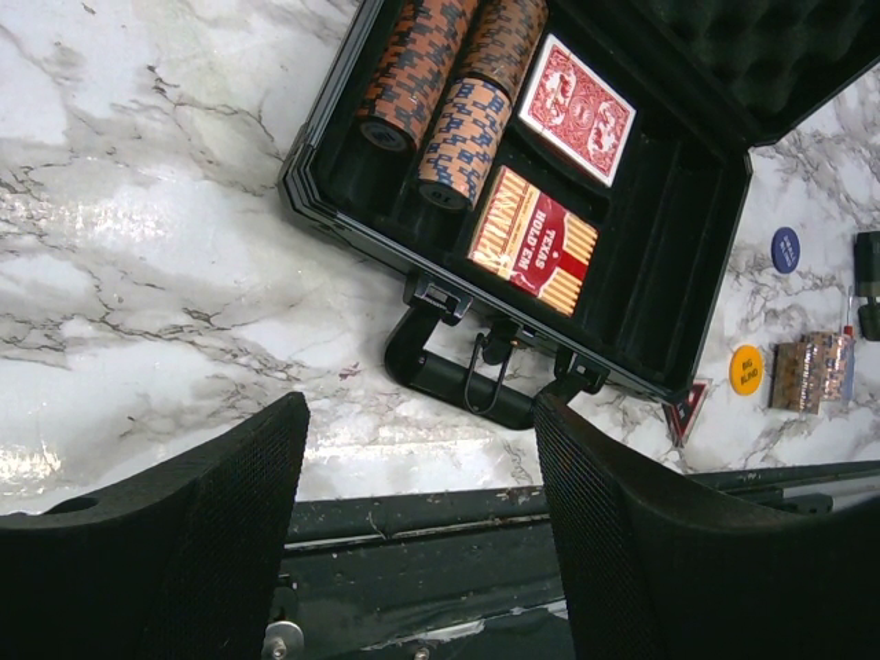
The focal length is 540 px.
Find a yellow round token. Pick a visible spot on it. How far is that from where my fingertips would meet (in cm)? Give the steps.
Where the fingertips would meet: pixel (420, 404), depth ≈ 14.9 cm
Yellow round token: pixel (747, 365), depth ≈ 52.2 cm
Ahead = object depth - fingertip depth = 52.2 - 14.9 = 37.3 cm
Right of the fingertips ≈ 30.2 cm
Down from the fingertips ≈ 0.9 cm
Distance = √(ahead² + right² + down²) = √(37.3² + 30.2² + 0.9²) = 48.0 cm
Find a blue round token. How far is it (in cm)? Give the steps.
Position in the image: (787, 246)
Edges: (785, 227), (785, 272)
Size in pixels = 272 - 227 = 45 px
True size ≈ 4.7 cm
Distance = focal length · true size / size in pixels = 540 · 4.7 / 45 = 56.4 cm
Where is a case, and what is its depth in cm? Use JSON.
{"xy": [719, 76], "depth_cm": 40.0}
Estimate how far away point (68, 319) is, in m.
0.250
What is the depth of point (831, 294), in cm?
60.2
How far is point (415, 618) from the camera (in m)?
0.349
